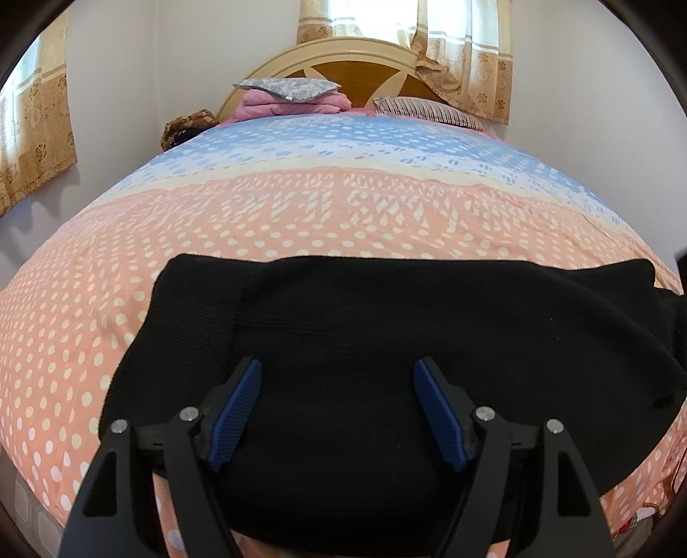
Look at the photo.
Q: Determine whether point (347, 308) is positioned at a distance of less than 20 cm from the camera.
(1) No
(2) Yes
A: (2) Yes
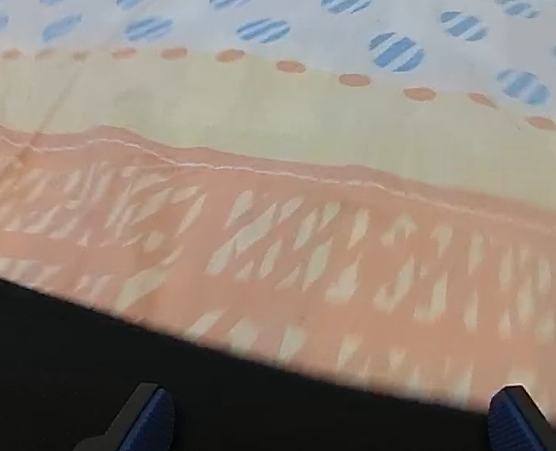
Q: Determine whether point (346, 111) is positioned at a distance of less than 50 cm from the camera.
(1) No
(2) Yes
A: (2) Yes
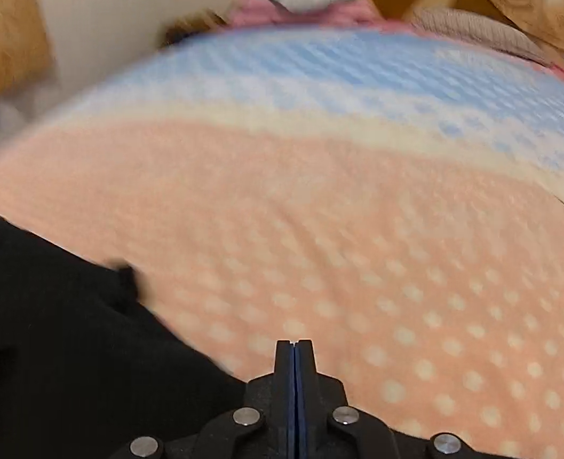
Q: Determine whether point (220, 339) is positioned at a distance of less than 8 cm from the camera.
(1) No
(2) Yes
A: (1) No
